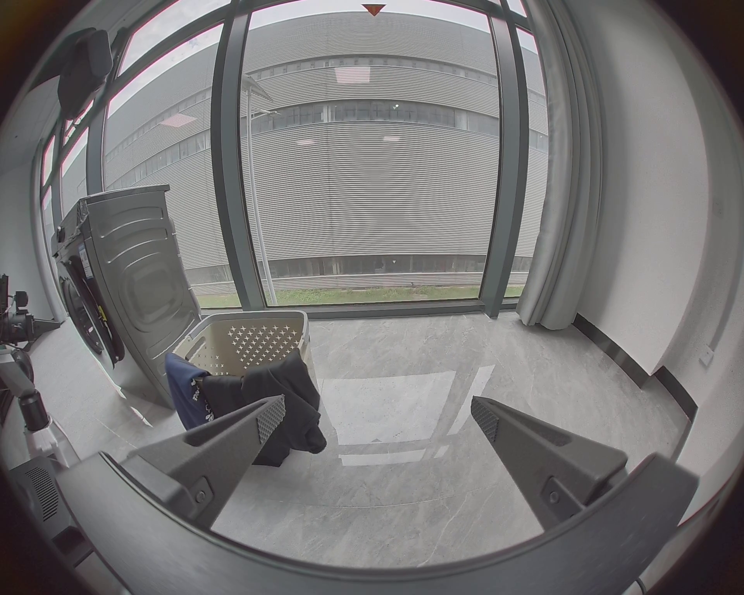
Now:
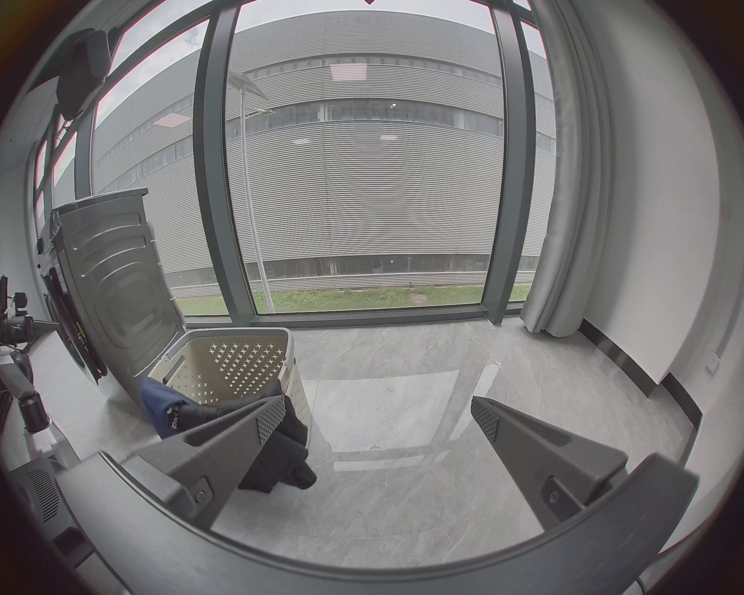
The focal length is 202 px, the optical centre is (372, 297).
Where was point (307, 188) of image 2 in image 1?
[316, 188]
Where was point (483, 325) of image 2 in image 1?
[480, 318]
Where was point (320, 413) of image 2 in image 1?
[328, 393]
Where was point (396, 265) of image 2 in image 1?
[398, 265]
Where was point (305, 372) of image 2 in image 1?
[314, 357]
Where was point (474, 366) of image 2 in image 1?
[471, 354]
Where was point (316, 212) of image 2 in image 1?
[325, 211]
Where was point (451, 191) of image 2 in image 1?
[450, 193]
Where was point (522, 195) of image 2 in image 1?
[516, 196]
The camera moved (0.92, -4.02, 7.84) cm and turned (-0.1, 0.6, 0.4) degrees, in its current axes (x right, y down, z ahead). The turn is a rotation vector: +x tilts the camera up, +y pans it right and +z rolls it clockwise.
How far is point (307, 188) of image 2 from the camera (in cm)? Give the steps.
Match in image 1: (316, 188)
Lens distortion: too large to triangulate
Depth ≈ 85.3 cm
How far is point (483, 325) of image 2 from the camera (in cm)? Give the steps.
Match in image 1: (480, 318)
Lens distortion: too large to triangulate
Depth ≈ 109.1 cm
